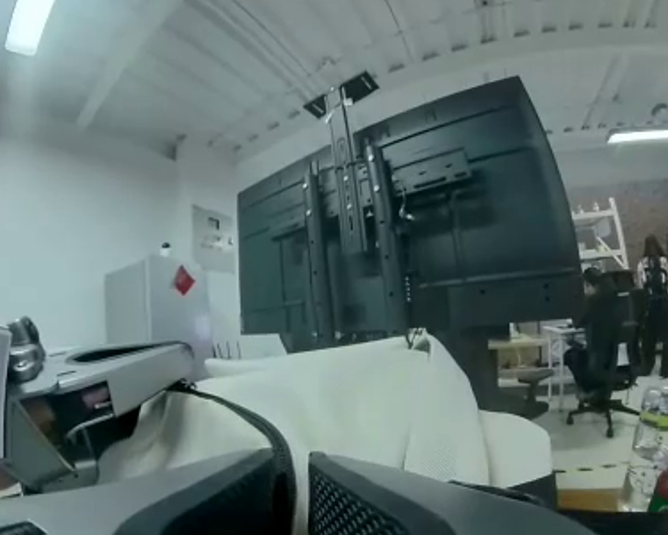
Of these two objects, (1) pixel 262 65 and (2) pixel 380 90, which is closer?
(1) pixel 262 65

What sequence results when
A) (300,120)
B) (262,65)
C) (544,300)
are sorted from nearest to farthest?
(544,300) < (262,65) < (300,120)

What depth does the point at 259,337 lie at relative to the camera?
2.63 meters

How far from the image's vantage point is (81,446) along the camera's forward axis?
11.1 centimetres

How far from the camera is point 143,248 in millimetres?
1874

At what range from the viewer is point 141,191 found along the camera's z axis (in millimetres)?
1961

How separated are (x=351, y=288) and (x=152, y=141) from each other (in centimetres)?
254.7

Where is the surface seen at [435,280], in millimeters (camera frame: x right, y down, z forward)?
(274, 31, 717)

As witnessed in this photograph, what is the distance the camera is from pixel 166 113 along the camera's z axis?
79.24 inches

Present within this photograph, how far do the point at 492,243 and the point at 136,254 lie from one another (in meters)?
2.27

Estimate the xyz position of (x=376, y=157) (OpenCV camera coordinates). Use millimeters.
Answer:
(119, -299, 730)

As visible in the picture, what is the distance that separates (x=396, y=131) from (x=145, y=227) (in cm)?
204.9

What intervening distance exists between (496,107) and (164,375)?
3.264ft

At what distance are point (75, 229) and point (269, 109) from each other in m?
1.94

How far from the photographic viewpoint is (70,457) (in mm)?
98

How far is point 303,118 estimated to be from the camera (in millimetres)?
2465

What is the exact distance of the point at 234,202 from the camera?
8.852 feet

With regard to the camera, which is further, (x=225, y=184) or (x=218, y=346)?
(x=225, y=184)

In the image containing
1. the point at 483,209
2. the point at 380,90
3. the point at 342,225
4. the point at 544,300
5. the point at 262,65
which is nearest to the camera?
the point at 544,300

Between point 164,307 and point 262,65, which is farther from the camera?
point 262,65

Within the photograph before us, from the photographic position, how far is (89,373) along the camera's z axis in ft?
0.37

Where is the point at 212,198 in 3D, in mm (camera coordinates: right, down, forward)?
(-1157, -701, 2462)

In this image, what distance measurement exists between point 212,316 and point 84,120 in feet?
6.49
